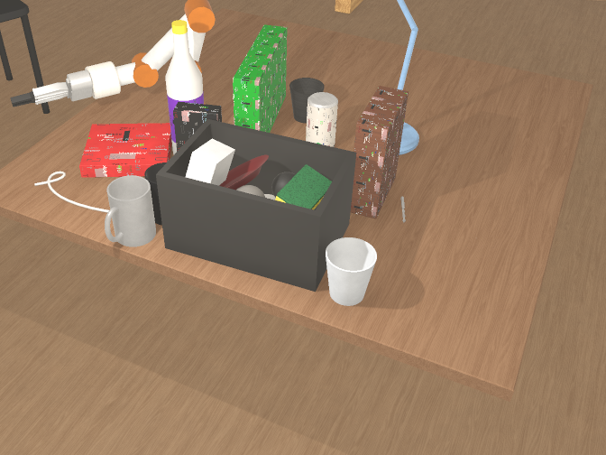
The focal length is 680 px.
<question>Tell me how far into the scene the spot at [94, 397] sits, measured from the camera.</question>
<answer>1.78 m.</answer>
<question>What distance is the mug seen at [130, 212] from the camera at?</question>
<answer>Its depth is about 1.22 m.</answer>
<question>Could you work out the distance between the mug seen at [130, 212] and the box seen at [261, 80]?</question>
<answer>Looks like 0.41 m.</answer>
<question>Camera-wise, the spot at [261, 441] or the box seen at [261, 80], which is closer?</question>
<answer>Going with the box seen at [261, 80].</answer>
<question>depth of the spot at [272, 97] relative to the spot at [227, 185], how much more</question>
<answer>0.30 m behind.</answer>
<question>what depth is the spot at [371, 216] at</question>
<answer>It's roughly 1.36 m from the lens.</answer>
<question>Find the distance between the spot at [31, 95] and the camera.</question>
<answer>Its depth is about 1.49 m.</answer>
